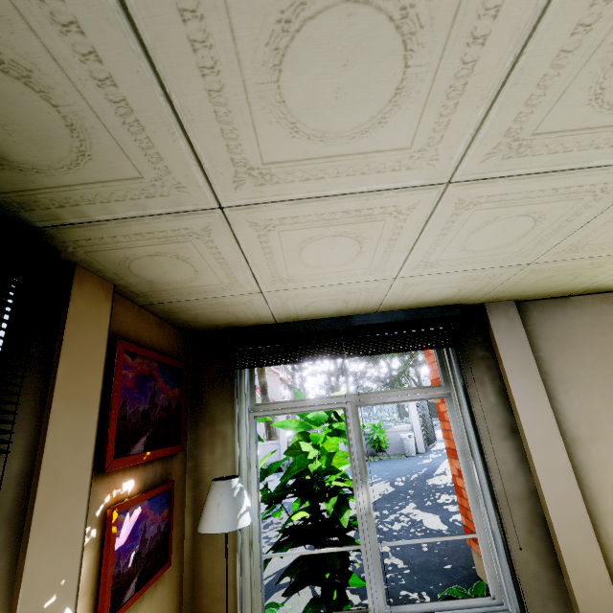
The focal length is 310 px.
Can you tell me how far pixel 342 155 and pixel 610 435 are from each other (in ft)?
11.3

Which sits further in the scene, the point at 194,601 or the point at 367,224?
the point at 194,601

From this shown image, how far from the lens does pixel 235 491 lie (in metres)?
2.29

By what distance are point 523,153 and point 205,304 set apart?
2.11m

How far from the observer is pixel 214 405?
295 cm

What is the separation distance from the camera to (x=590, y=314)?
3078mm

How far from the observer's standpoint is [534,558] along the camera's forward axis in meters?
2.45

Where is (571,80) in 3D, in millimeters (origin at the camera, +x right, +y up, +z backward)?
(820, 698, -949)

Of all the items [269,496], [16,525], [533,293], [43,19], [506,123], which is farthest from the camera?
[269,496]

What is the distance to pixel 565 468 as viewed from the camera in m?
2.59

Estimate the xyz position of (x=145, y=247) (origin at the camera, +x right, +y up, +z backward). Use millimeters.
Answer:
(-831, 303, -1579)

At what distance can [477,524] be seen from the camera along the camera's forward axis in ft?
8.45

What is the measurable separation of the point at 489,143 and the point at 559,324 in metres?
2.77

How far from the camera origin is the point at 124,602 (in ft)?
5.71

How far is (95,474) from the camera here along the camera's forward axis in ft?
5.49

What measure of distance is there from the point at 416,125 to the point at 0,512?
6.87ft

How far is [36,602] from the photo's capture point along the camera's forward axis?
124 centimetres

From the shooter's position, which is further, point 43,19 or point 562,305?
point 562,305

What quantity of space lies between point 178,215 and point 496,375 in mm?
3044

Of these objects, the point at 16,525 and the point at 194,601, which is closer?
the point at 16,525

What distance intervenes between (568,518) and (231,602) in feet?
9.15

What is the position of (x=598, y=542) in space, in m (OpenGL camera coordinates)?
(2.35, -1.90, -2.47)

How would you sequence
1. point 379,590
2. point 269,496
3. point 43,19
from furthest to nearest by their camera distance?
point 269,496 > point 379,590 > point 43,19
